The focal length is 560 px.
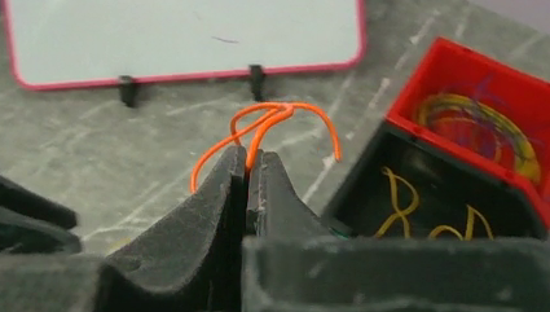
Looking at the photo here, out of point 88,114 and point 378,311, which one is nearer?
point 378,311

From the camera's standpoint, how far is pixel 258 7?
2.004 ft

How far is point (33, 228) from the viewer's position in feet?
1.21

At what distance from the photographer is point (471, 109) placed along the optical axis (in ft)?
2.00

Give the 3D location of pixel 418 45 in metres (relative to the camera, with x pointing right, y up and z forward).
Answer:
(0.175, 0.134, 0.672)

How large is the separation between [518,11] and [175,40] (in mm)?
416

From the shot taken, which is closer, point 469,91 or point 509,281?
point 509,281

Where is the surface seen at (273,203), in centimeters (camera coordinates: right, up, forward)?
(0.0, -0.8, 10.5)

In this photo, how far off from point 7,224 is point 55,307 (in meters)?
0.36

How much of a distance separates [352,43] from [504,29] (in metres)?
0.21

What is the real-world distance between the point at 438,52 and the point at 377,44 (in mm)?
116

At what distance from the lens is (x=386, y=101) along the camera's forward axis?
2.100 feet

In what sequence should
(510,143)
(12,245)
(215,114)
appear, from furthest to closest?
(215,114), (510,143), (12,245)

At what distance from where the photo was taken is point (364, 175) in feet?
1.75

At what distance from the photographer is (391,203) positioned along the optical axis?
1.903ft

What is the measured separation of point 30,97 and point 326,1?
1.237ft

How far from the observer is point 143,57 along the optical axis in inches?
25.19

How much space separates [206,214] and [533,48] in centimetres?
65.9

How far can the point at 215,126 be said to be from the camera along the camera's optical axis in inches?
25.31

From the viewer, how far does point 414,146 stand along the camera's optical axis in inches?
20.82

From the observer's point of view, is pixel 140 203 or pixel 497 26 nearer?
pixel 140 203

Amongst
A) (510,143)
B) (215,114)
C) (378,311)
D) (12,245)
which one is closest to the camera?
(378,311)

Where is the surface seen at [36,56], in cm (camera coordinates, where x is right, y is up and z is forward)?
(-28.3, 11.9, 65.5)
